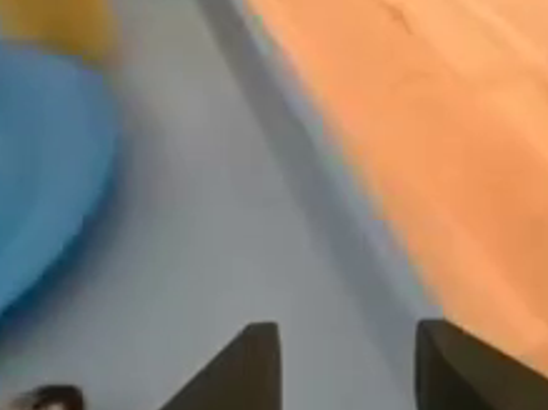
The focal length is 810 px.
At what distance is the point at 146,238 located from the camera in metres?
0.34

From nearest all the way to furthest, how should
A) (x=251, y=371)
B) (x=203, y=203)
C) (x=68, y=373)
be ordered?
(x=251, y=371)
(x=68, y=373)
(x=203, y=203)

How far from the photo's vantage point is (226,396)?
0.265 ft

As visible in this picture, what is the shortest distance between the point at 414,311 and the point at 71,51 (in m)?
0.24

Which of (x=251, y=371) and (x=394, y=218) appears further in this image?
(x=394, y=218)

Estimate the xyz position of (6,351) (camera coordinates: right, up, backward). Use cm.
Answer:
(-10.1, -5.5, -30.5)

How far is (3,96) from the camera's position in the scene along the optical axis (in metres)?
0.41

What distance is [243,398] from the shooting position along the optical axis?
81 millimetres

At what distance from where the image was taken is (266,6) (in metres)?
0.47

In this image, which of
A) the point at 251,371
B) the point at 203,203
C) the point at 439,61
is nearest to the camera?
the point at 251,371

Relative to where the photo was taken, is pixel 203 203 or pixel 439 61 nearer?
pixel 203 203

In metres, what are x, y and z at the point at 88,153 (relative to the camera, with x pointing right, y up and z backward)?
(-0.080, 0.022, -0.354)

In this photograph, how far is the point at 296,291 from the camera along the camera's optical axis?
30.7 cm

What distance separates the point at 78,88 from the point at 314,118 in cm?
11.6

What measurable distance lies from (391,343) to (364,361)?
0.01 m

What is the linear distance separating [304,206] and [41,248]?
107 millimetres

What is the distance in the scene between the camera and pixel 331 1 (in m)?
0.47

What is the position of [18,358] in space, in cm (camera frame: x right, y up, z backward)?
(-9.5, -5.7, -30.1)

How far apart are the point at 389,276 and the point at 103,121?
155 millimetres

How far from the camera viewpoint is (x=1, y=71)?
40.9cm

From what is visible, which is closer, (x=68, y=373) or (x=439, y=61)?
(x=68, y=373)

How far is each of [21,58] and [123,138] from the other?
6.7 cm

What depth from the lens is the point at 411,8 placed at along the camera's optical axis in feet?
1.48
